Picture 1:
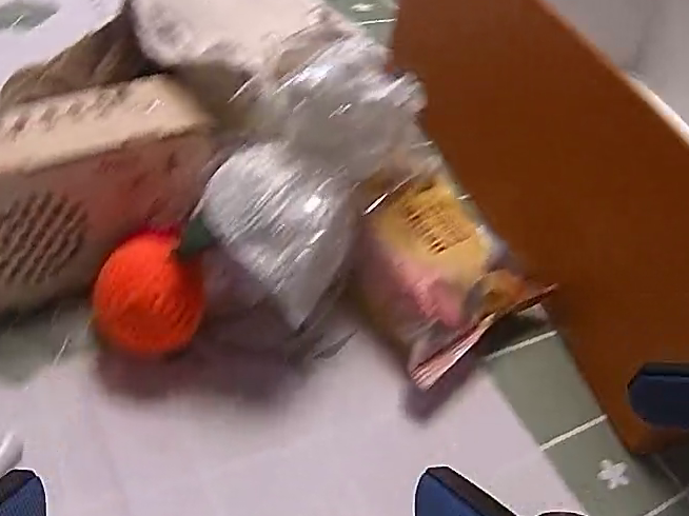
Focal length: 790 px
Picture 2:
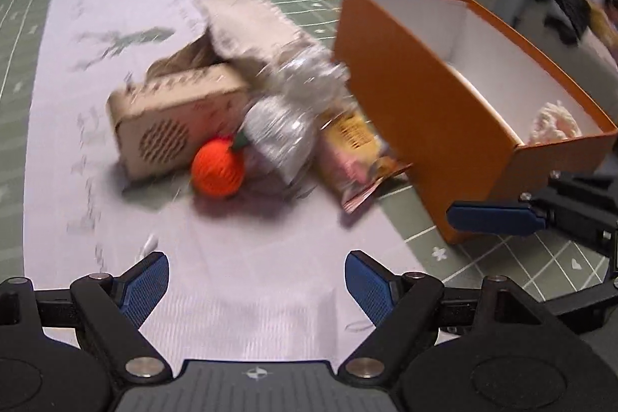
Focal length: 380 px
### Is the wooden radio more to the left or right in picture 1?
left

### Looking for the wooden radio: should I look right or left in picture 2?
left

